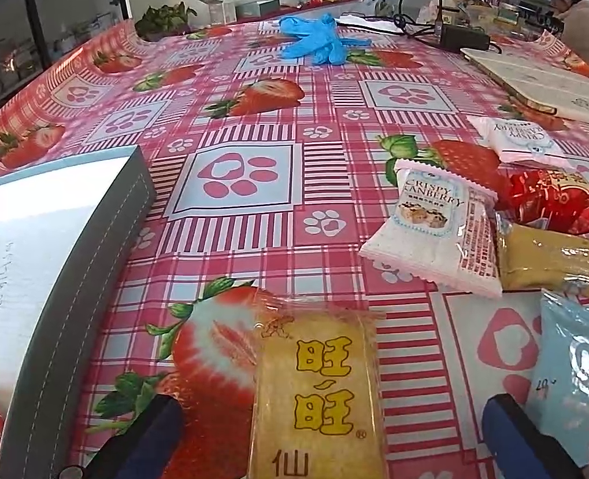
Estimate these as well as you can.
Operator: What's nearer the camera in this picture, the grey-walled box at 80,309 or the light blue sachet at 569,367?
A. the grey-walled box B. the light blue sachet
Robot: B. the light blue sachet
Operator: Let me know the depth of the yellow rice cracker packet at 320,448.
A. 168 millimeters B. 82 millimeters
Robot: B. 82 millimeters
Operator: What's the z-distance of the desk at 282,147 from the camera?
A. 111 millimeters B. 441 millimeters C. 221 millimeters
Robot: C. 221 millimeters
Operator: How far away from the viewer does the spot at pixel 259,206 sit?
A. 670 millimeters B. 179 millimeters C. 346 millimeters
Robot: B. 179 millimeters
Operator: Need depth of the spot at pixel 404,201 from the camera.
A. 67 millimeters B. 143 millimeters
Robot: B. 143 millimeters
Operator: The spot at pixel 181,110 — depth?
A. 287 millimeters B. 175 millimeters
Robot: A. 287 millimeters
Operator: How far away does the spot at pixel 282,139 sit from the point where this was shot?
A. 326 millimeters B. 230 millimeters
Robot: B. 230 millimeters
